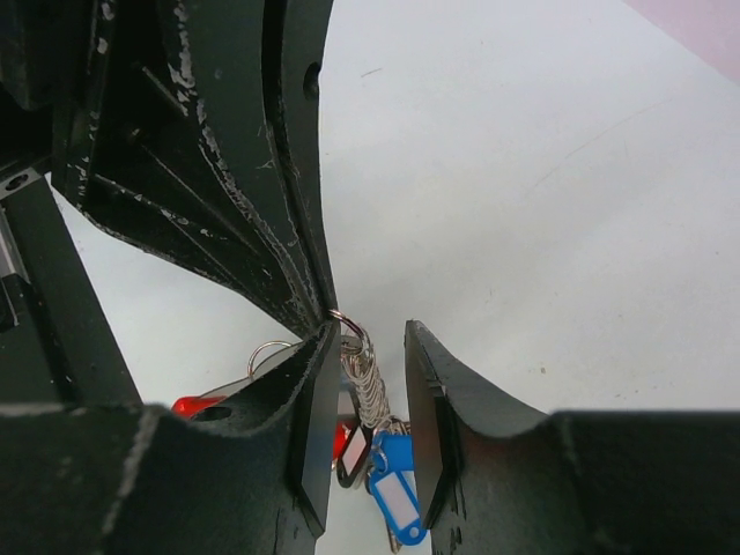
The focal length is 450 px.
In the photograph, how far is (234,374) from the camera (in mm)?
311

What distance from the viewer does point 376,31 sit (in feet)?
1.693

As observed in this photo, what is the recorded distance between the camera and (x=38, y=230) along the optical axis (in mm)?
350

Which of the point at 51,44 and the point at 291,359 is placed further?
the point at 291,359

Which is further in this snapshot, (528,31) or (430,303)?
(528,31)

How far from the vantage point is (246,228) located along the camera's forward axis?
12.8 cm

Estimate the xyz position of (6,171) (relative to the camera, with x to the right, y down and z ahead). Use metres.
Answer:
(-0.093, -0.027, 0.112)

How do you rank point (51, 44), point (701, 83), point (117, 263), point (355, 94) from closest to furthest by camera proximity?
point (51, 44) → point (117, 263) → point (355, 94) → point (701, 83)

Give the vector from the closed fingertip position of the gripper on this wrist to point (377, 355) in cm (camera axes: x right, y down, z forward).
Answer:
(0.3, 3.8, 18.0)

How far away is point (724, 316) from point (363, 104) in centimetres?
37.9

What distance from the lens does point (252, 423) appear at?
0.233 ft

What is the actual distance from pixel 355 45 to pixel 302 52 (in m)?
0.442

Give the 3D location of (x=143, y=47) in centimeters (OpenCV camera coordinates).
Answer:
(-4.6, -4.6, 8.9)

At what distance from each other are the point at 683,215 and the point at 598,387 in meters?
0.214

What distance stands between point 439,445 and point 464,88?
48.2cm

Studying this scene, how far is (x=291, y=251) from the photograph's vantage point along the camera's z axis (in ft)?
0.423

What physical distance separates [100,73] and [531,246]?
1.177 ft

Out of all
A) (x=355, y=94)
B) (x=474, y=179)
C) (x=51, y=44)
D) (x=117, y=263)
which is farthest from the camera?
(x=355, y=94)

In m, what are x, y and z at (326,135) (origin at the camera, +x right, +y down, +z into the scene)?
(-0.046, -0.137, 0.428)

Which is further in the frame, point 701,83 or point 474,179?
point 701,83

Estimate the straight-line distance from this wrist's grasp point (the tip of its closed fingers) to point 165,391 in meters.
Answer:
0.213

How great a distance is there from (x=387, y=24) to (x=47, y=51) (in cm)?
52.0

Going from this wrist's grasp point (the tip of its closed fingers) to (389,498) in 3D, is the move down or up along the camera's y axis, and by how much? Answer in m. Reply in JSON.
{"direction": "down", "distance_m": 0.116}

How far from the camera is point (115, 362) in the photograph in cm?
31.0

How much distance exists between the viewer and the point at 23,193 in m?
0.364

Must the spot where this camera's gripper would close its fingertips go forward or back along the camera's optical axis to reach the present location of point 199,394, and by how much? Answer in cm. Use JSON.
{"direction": "forward", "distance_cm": 15.3}

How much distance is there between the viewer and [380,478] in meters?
0.279
